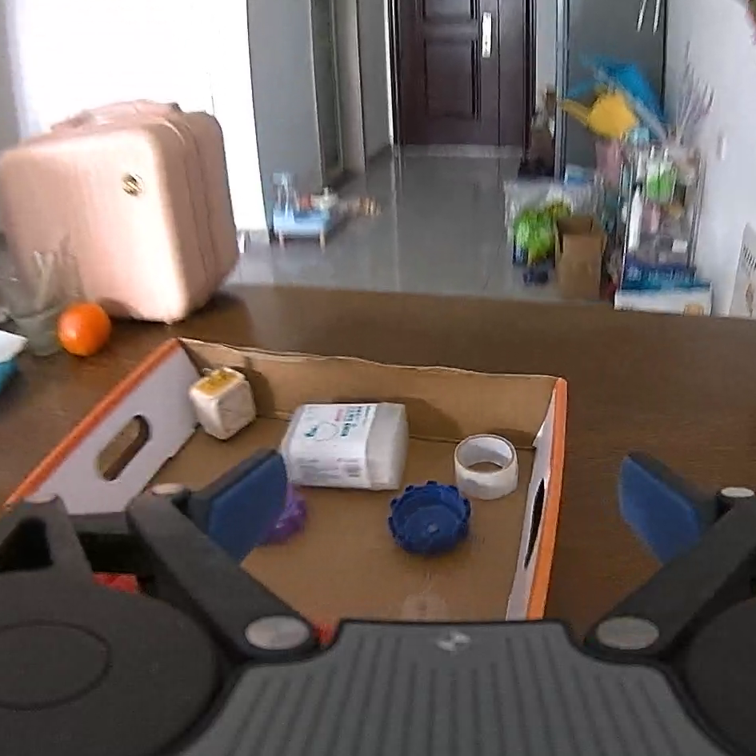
Does the white plug adapter lie within pixel columns 0 to width / 2? Yes
If this photo were mirrored by mistake, on which side of the white plug adapter would the tape roll appear, left or right? Left
A person faces the camera. To push the white tissue pack toward the tape roll, which way should they slide it, their left or right? Left
